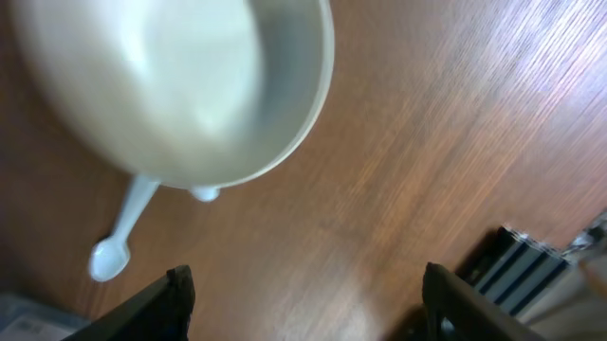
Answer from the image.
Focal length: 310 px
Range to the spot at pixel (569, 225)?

26.5 cm

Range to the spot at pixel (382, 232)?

28.2 cm

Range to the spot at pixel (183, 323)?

8.8 cm

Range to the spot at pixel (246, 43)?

22.7 cm

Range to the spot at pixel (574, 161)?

24.2 cm

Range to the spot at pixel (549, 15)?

20.5 cm

